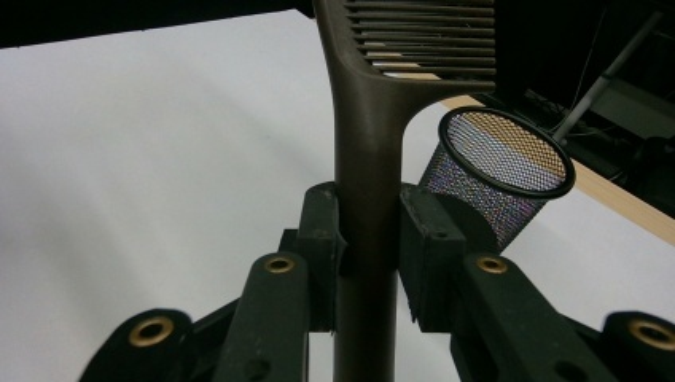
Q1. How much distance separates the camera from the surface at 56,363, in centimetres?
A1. Approximately 18.2 cm.

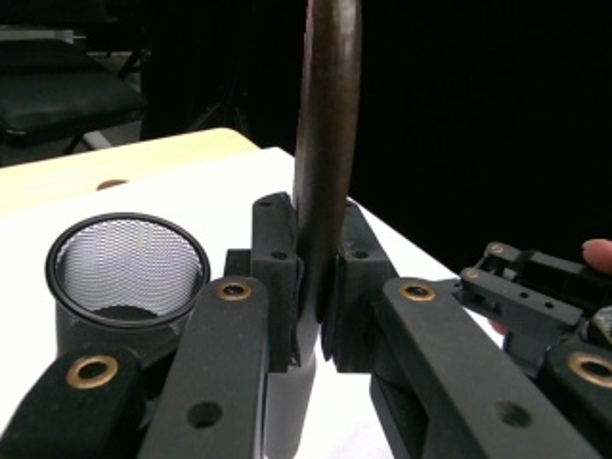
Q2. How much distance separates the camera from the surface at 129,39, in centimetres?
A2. Approximately 200.3 cm.

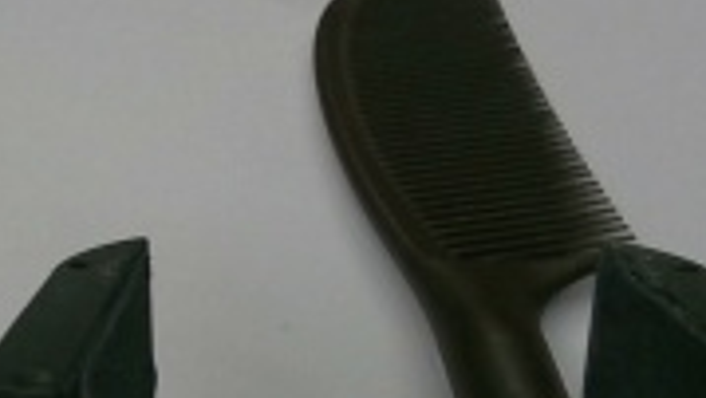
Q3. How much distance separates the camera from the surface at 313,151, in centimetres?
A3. Approximately 19.9 cm.

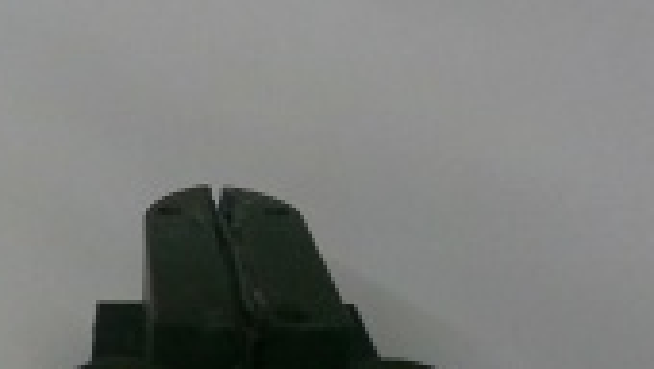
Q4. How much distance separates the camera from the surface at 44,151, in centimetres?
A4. Approximately 14.3 cm.

